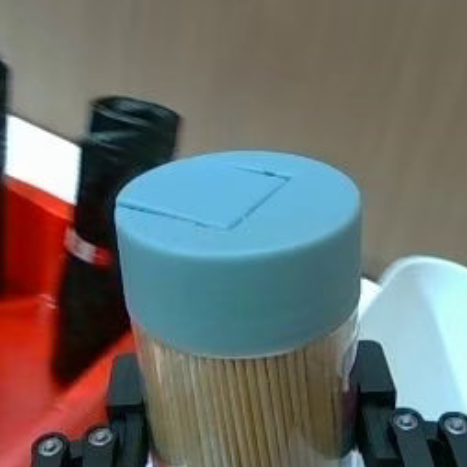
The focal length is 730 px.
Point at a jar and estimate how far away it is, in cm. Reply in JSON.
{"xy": [238, 243], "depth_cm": 11.7}
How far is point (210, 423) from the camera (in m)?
0.126
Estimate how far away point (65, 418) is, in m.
0.308
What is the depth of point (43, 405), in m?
0.388
